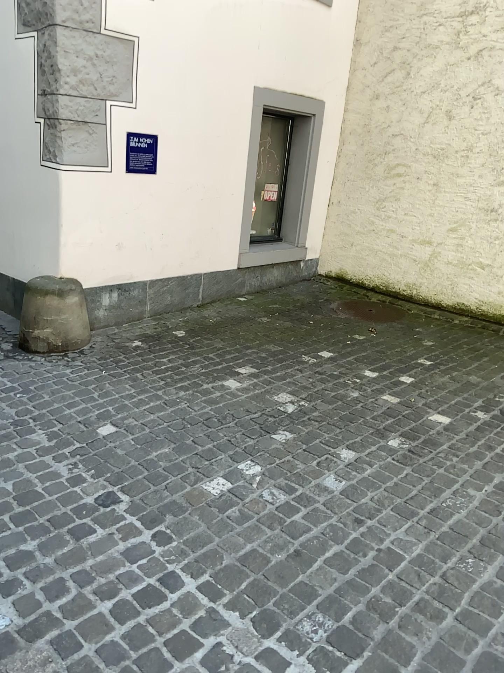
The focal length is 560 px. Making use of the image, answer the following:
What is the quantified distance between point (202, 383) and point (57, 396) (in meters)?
0.83

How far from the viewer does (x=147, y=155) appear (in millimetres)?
4059

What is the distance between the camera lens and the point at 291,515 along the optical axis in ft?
7.29

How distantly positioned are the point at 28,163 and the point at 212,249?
1.61 m

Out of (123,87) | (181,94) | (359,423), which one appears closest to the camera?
(359,423)

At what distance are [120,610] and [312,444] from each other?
128cm

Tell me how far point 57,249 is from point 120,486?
206cm

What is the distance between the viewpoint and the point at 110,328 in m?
4.27

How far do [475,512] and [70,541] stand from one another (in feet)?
5.21

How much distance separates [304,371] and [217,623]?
2143mm

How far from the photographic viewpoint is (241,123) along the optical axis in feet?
15.7

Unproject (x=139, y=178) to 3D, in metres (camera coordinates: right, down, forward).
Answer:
(-0.84, -1.15, 4.14)

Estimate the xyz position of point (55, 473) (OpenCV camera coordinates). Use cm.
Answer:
(-86, 60, 244)

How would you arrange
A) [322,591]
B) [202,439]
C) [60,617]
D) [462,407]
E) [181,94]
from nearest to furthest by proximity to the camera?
[60,617] < [322,591] < [202,439] < [462,407] < [181,94]

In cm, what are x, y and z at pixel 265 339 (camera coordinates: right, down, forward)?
(9, 4, 427)

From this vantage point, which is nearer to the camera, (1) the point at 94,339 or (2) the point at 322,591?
(2) the point at 322,591

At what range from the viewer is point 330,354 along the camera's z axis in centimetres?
402

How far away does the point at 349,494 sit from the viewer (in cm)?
237

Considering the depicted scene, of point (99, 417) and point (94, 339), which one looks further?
point (94, 339)

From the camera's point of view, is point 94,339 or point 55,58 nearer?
point 55,58

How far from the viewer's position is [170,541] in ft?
6.72

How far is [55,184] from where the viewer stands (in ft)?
12.3

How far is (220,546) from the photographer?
2035 mm
